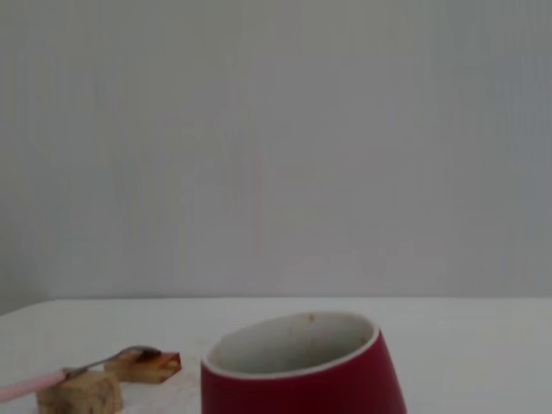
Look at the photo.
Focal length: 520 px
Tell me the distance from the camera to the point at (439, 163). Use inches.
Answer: ~19.6 inches.
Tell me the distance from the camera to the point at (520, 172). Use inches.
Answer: ~18.6 inches.
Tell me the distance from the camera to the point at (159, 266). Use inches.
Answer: ~26.6 inches.
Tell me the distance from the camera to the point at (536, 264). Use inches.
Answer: ~19.2 inches.
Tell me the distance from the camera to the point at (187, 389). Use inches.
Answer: ~16.0 inches.
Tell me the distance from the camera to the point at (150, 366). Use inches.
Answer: ~16.9 inches.
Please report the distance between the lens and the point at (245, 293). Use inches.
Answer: ~24.9 inches.
